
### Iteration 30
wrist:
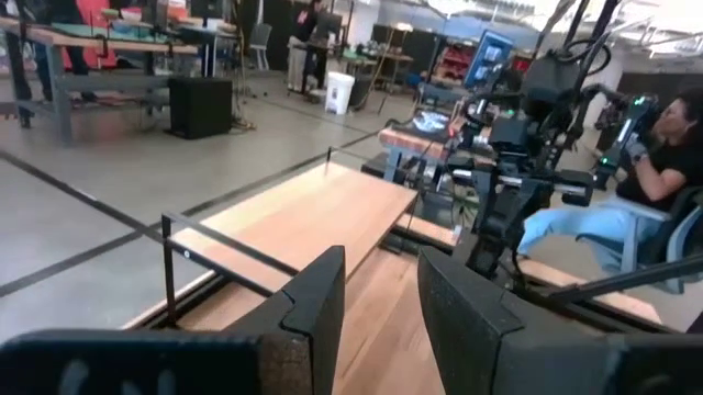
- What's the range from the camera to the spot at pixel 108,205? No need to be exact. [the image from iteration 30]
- Roughly 2.3 meters
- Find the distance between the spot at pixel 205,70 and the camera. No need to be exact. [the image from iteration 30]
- Roughly 4.3 meters

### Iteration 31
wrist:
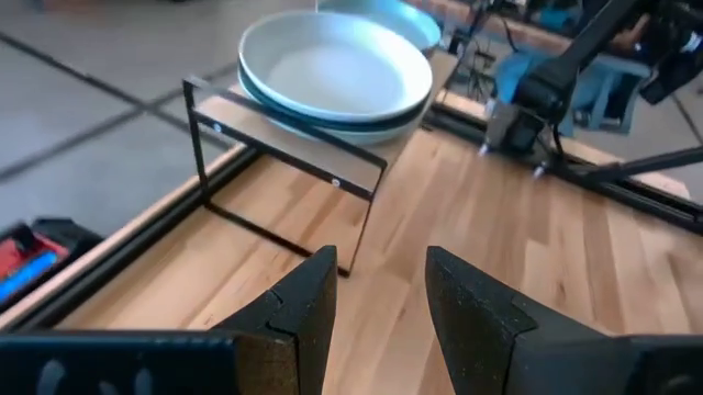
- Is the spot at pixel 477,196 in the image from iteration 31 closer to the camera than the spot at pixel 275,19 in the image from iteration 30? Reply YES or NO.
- YES
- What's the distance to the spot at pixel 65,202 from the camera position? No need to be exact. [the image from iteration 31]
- Roughly 1.4 meters
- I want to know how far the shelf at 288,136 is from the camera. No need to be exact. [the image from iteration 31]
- Roughly 0.3 meters
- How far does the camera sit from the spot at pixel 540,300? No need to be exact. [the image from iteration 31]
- Roughly 0.4 meters
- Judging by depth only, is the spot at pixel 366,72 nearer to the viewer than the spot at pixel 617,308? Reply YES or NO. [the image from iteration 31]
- YES
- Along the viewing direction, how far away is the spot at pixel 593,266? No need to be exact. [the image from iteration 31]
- Roughly 0.5 meters
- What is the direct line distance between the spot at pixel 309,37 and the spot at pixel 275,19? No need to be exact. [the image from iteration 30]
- Roughly 0.6 meters
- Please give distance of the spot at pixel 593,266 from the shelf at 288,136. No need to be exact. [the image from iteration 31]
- Roughly 0.5 meters
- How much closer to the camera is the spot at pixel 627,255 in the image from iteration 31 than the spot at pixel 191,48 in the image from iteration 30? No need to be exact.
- 3.2 meters
